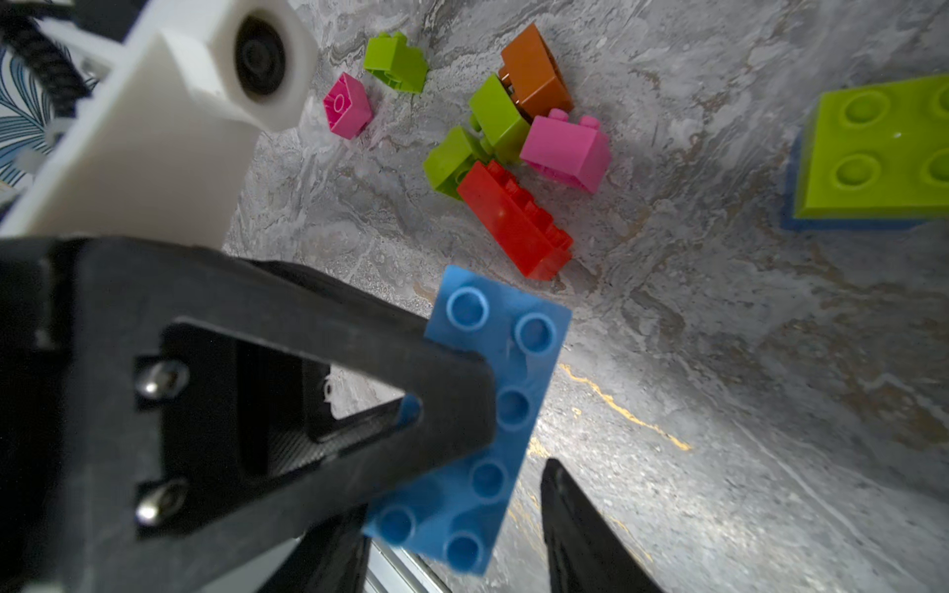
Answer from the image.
> If the photo were a map with north at the top, would the magenta brick at (565, 149) be north of the blue brick at (440, 517)?
Yes.
> Would it be wrong to deny that the lime green lego brick at (393, 63) is to the right of the magenta brick at (565, 149), from the camera's perspective?
No.
> Which side of the lime green lego brick at (393, 63), left or right from the camera's view, can a gripper come in from sideways with no risk of bumping the magenta brick at (565, 149)?
Left.
